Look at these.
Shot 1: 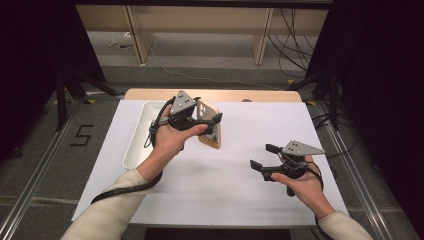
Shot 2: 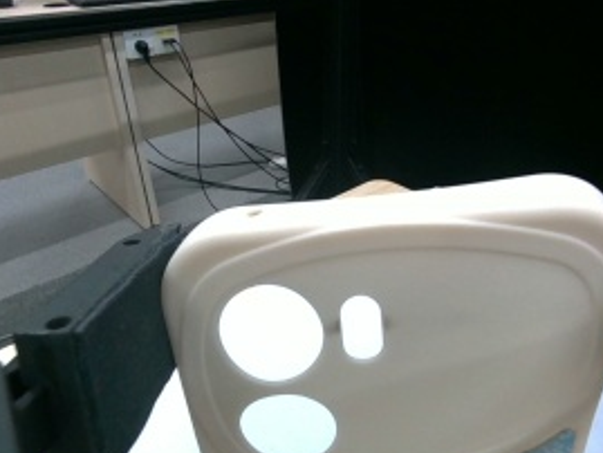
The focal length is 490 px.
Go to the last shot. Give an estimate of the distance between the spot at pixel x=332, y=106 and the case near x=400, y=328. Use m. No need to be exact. 1.40 m
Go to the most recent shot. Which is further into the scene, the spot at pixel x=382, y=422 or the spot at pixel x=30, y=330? The spot at pixel x=382, y=422
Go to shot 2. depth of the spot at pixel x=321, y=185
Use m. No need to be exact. 1.57 m
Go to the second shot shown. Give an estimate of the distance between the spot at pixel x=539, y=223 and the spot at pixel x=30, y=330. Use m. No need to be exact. 0.07 m
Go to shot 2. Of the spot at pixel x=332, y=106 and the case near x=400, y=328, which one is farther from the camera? The spot at pixel x=332, y=106
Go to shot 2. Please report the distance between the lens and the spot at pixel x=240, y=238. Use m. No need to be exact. 0.08 m
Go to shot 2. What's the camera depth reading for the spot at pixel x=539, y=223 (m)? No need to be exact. 0.07 m
